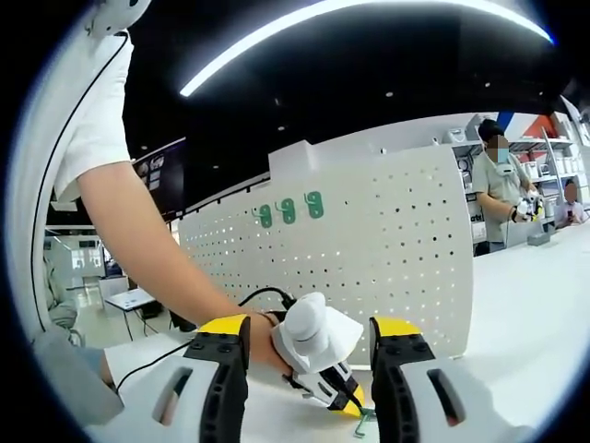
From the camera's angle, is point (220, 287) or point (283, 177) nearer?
point (220, 287)

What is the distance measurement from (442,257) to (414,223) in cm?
7.1

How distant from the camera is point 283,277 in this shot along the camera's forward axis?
1.162 feet

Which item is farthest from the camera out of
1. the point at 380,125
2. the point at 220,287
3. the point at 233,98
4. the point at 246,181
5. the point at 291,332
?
the point at 246,181

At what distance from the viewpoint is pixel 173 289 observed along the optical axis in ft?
0.49

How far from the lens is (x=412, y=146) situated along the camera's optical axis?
90.50 inches

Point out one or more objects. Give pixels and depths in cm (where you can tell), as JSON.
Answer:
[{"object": "mounting plate", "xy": [387, 240], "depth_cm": 27.7}, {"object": "green hook assembly", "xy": [367, 413]}]

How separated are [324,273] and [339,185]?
5.84 inches

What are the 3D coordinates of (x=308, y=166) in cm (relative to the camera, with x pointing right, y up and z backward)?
(2.9, 91.2, -287.2)

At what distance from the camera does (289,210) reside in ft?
1.14

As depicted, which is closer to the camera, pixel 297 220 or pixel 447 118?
pixel 297 220

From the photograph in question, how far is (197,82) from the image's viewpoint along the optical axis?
1245 mm

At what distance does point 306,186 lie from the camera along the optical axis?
0.33 metres

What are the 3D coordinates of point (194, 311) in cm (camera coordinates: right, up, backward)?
(-11.3, -8.6, -16.0)

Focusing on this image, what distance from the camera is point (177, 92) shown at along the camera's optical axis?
4.207ft

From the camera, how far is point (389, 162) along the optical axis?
0.897 ft

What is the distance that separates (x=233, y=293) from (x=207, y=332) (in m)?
0.36

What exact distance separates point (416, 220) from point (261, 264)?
291 millimetres
